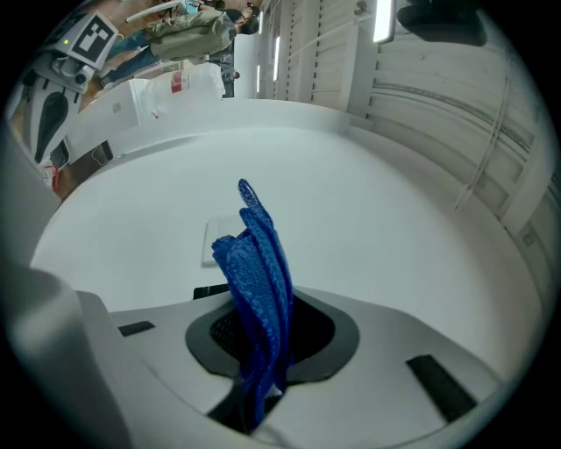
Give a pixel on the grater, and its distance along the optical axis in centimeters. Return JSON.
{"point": null, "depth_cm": null}
Estimate the true distance between point <267, 197> and point <182, 124>. Answer in centimeters. A rough figure will do. Return JSON.
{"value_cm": 121}
Any cloth in view? Return JSON.
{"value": true}
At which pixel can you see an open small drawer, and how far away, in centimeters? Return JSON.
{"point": null, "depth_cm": null}
How far into the scene is point <228, 185>, counting from the camera (centimeters)? A rough figure will do. Return JSON.
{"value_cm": 30}
